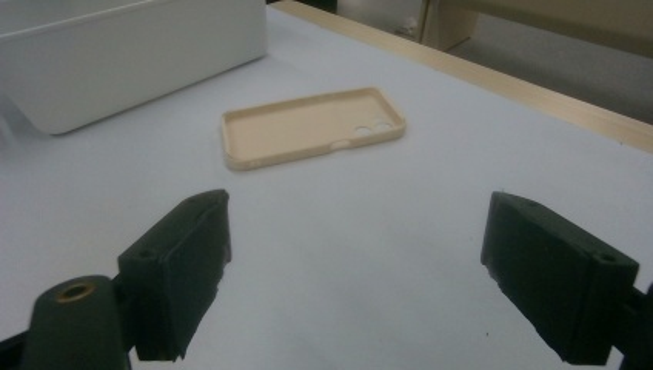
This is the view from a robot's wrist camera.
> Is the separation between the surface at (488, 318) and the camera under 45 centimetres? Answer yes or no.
Yes
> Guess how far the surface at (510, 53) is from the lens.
Approximately 197.3 centimetres
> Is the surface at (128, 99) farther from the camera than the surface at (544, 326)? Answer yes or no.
Yes
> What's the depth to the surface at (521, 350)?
Approximately 18.0 centimetres
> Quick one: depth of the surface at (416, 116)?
Approximately 33.4 centimetres
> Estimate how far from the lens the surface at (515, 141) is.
Approximately 30.3 centimetres
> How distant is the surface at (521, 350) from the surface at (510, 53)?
Approximately 222.4 centimetres
